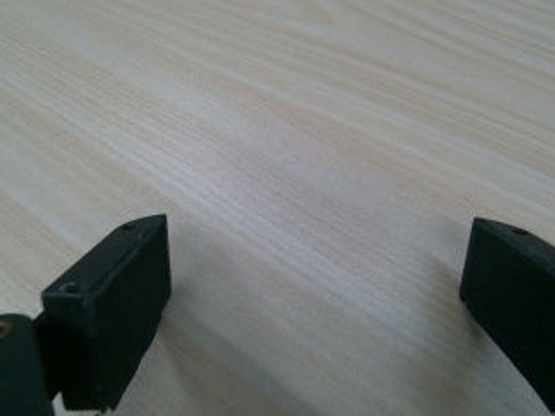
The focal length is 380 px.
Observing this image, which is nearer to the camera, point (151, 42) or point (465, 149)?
point (465, 149)

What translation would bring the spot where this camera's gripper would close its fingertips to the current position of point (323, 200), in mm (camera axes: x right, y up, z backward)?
(5, 9, -6)

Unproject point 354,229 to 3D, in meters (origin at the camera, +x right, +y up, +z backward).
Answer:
(0.023, -0.007, -0.114)

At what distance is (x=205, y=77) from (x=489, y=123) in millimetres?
106

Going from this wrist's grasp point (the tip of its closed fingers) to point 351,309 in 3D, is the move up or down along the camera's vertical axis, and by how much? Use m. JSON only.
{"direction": "down", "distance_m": 0.021}

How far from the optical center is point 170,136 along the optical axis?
13.2 centimetres

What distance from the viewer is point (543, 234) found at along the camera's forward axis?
0.112 meters

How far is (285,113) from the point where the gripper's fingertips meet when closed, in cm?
4.7

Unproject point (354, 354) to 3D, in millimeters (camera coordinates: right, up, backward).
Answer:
(20, -38, -97)

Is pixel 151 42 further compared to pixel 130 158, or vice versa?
pixel 151 42

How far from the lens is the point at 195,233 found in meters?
0.114

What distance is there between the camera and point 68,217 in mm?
117

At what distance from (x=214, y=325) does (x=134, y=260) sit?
4.0cm

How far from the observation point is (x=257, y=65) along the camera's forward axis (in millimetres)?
148

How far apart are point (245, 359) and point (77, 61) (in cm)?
13.3

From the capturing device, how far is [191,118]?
0.135 meters

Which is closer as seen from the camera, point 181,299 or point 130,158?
point 181,299

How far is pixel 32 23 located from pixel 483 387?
0.698ft

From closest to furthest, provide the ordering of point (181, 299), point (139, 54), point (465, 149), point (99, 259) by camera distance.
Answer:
point (99, 259)
point (181, 299)
point (465, 149)
point (139, 54)

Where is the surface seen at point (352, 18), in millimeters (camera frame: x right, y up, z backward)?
(32, 82, -161)

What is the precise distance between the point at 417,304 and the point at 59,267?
0.102 m

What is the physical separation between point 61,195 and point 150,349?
0.059 metres

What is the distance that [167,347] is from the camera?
9.9 centimetres

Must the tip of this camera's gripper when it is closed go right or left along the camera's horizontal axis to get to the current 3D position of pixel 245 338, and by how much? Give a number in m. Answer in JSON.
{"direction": "left", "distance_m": 0.018}

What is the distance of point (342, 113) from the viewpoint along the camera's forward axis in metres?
0.135

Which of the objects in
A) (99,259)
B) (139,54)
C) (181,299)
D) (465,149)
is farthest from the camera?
(139,54)

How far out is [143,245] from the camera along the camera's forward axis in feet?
0.244
